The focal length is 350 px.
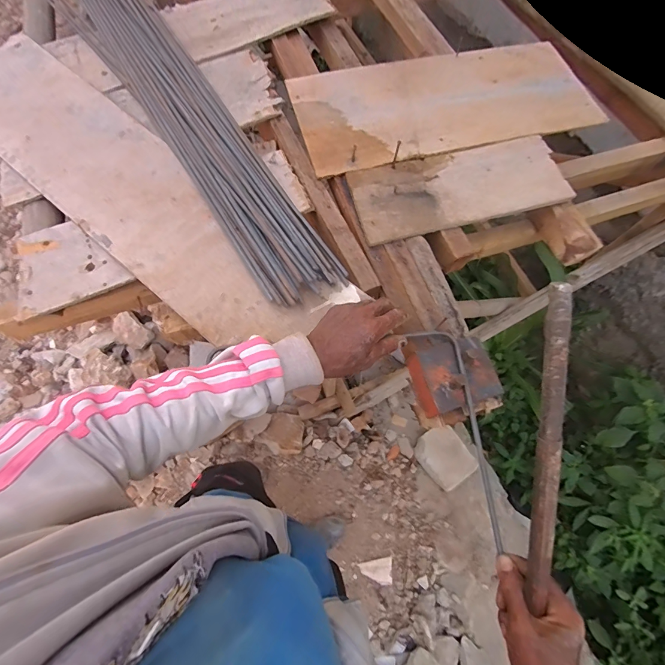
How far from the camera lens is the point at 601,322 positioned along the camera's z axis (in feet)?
4.71

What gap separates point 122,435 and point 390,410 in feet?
4.04

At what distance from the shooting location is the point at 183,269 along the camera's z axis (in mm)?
542

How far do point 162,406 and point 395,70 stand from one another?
2.505 feet

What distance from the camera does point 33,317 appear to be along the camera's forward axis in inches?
20.89

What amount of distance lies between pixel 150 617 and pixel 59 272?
55.2cm

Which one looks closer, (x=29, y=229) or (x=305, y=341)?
(x=305, y=341)

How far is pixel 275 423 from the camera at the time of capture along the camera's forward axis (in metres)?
1.43

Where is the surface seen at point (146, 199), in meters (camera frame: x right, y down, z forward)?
(-0.307, -0.219, 0.586)

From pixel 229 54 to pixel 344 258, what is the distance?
20.96 inches

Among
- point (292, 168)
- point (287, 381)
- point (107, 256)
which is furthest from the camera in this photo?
point (292, 168)

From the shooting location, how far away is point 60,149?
627mm

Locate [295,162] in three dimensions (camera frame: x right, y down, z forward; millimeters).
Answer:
(-66, -305, 635)

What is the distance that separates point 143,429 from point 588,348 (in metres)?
1.78

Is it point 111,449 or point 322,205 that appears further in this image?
point 322,205

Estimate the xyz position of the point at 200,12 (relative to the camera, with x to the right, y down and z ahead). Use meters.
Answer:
(-0.292, -0.706, 0.784)

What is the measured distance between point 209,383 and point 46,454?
14.4 centimetres

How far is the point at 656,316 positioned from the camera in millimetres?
1251

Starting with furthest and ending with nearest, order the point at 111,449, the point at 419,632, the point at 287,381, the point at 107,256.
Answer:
1. the point at 419,632
2. the point at 107,256
3. the point at 287,381
4. the point at 111,449

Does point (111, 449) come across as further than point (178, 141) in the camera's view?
No

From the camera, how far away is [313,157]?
62.7cm

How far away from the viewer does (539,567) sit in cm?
35.2

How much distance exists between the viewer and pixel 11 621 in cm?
15.0
